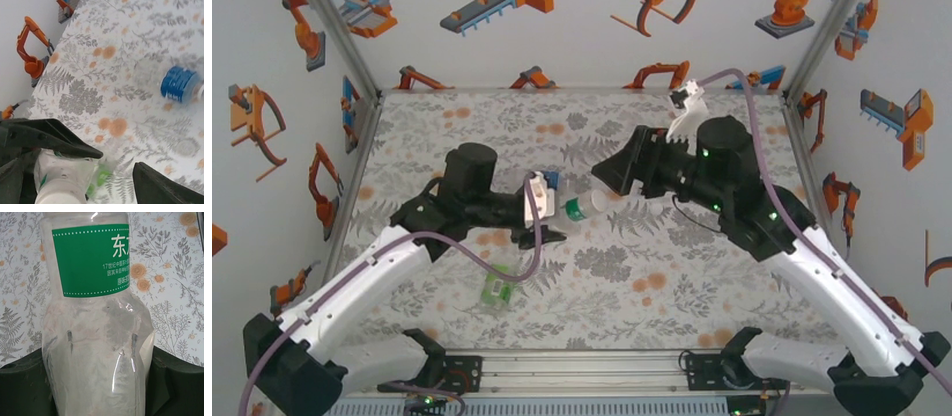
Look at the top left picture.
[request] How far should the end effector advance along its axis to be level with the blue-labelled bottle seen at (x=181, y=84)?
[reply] Roughly 26.8 centimetres ahead of the tips.
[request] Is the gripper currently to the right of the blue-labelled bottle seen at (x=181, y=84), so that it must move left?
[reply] No
